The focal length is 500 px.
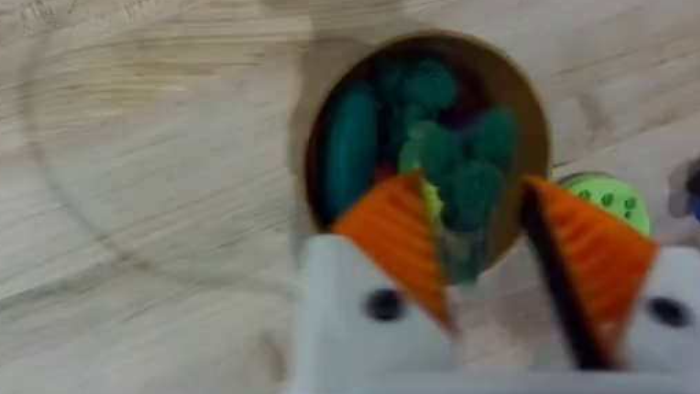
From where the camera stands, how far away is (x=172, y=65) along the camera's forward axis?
340mm

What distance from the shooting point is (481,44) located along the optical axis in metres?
0.29

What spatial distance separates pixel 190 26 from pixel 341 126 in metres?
0.14

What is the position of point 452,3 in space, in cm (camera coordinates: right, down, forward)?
(7.3, -13.8, 35.8)

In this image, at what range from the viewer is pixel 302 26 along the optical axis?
0.35 m

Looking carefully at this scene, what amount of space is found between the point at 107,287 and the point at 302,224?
0.472 feet

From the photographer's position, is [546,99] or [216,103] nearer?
[216,103]

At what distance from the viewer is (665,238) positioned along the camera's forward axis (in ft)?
1.31

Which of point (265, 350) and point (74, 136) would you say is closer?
point (74, 136)

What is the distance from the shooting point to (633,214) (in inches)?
15.23

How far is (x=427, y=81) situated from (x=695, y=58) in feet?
0.81

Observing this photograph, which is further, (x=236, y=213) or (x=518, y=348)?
(x=518, y=348)

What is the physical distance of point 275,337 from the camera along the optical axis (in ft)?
1.22

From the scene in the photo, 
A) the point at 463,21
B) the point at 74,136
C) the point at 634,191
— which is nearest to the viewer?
the point at 74,136

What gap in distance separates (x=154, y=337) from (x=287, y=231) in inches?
4.82

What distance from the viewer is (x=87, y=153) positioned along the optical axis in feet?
1.11

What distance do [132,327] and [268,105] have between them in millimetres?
186

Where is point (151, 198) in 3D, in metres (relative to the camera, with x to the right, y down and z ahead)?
(-0.138, 0.001, 0.348)

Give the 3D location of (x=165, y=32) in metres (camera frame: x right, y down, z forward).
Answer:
(-0.124, -0.111, 0.336)

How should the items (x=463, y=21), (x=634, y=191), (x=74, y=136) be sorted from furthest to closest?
(x=634, y=191) > (x=463, y=21) > (x=74, y=136)

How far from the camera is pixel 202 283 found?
1.180 ft

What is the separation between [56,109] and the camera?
33.4cm

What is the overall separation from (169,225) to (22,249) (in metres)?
0.10
